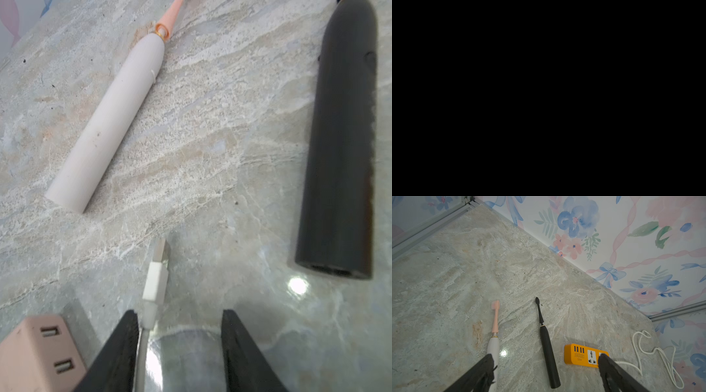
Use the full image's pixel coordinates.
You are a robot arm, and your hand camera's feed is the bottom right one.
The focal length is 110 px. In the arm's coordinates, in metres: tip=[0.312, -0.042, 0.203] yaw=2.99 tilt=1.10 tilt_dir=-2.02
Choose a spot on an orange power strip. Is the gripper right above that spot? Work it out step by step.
Orange power strip: at (578, 355)
Spot straight below the gripper: (503, 364)
Gap right in the picture ~ 0.191 m
Gap up in the picture ~ 0.021 m
Picture right, in the arm's axes = (cos(yaw), sin(yaw)) = (cos(2.99), sin(2.99)) = (-0.989, 0.151)
Picture up, in the arm's axes = (-sin(yaw), cos(yaw)) = (-0.151, -0.989)
Move = gap right * picture right + gap up * picture up = 0.191 * (-0.989, 0.151) + 0.021 * (-0.151, -0.989) = (-0.192, 0.008) m
Target = tip + move = (0.312, -0.042) + (-0.192, 0.008) = (0.120, -0.034) m
Distance to move = sqrt((-0.192)**2 + 0.008**2) = 0.192 m
Lined up (within 0.02 m)? 0.192 >= 0.02, so no
